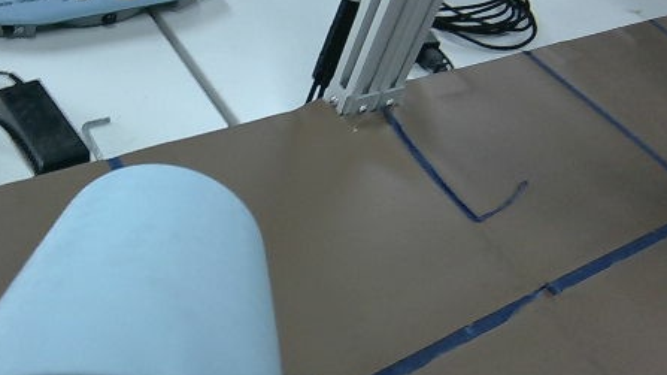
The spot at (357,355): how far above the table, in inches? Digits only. 0.0
